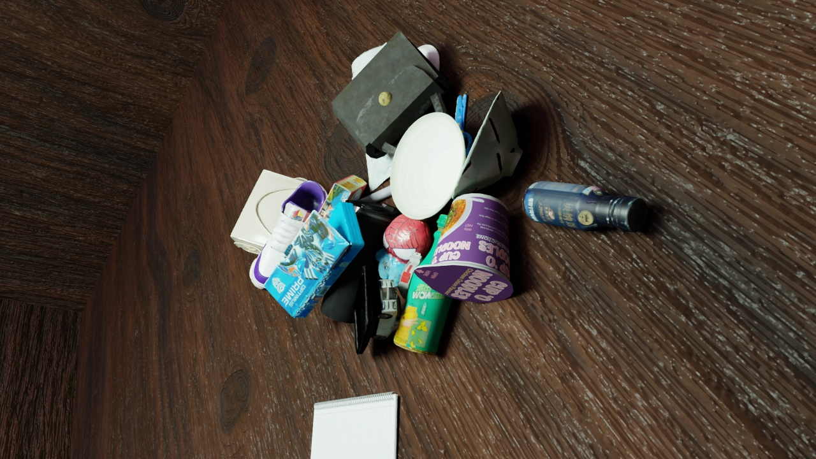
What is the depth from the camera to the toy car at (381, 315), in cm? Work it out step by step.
Opposite edges: (375, 273), (358, 354)
Actual size parallel to the image plane ≈ 13.3 cm
Size in pixels = √((375 - 358)² + (354 - 273)²) = 83 px
Focal length ≈ 580 px
Distance from the camera = focal length · actual size / size in pixels = 580 · 13.3 / 83 = 92.9 cm
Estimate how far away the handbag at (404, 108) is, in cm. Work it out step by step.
Opposite edges: (354, 139), (431, 62)
Actual size parallel to the image plane ≈ 19.6 cm
Size in pixels = √((431 - 354)² + (139 - 62)²) = 109 px
Distance from the camera = focal length · actual size / size in pixels = 580 · 19.6 / 109 = 104.3 cm
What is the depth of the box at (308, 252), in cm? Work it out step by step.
Opposite edges: (354, 207), (277, 302)
Actual size parallel to the image plane ≈ 21.1 cm
Size in pixels = √((354 - 277)² + (302 - 207)²) = 122 px
Distance from the camera = focal length · actual size / size in pixels = 580 · 21.1 / 122 = 100.3 cm
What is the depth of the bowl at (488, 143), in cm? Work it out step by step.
Opposite edges: (504, 95), (454, 198)
Actual size parallel to the image plane ≈ 16.6 cm
Size in pixels = √((504 - 454)² + (198 - 95)²) = 114 px
Distance from the camera = focal length · actual size / size in pixels = 580 · 16.6 / 114 = 84.5 cm
